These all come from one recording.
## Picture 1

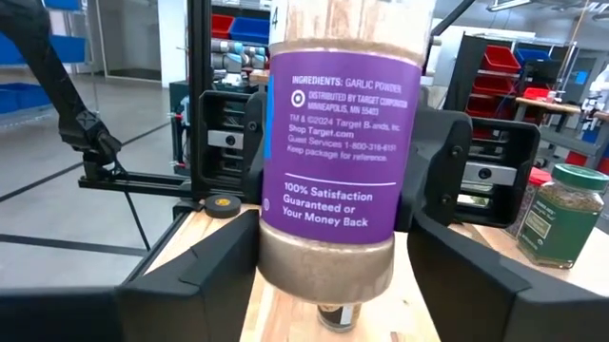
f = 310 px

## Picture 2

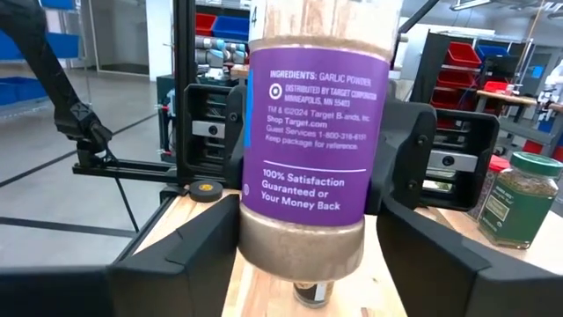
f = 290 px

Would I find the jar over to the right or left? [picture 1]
right

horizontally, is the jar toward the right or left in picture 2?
right

